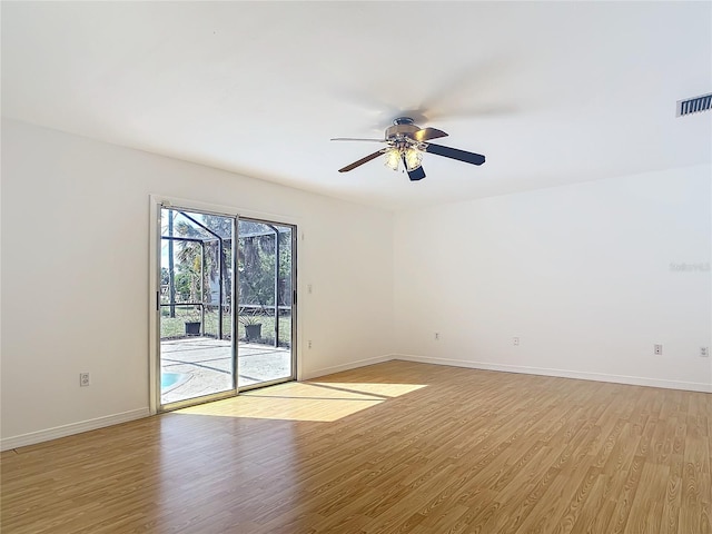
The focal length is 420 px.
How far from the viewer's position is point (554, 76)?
2678mm

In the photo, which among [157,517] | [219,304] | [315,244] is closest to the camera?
[157,517]

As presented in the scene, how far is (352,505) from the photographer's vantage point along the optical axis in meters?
2.35

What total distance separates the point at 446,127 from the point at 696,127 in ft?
7.11

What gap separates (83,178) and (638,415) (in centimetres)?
545

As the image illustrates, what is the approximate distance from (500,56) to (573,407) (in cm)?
342

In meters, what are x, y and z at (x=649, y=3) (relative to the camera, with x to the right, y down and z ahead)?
(1.40, -1.25, 2.01)

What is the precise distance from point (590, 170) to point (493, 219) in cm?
155

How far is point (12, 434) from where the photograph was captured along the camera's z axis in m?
3.23

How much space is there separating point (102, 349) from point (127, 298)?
0.49m

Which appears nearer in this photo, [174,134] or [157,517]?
[157,517]

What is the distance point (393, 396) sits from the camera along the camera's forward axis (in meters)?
4.72

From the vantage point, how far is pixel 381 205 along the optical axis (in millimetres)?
6793

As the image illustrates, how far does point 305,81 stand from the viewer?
272 cm

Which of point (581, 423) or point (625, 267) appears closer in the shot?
point (581, 423)

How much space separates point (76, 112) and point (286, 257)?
9.50ft

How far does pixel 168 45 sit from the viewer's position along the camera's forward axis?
2.32m

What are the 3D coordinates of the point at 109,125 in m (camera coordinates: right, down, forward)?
(-1.99, -1.15, 3.41)

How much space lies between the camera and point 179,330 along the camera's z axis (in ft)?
14.4

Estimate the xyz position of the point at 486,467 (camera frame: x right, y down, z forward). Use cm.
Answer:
(88, 135, 284)

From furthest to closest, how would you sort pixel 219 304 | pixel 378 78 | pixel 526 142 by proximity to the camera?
pixel 219 304, pixel 526 142, pixel 378 78

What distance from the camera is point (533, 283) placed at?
232 inches

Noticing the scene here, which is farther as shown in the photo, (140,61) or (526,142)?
(526,142)
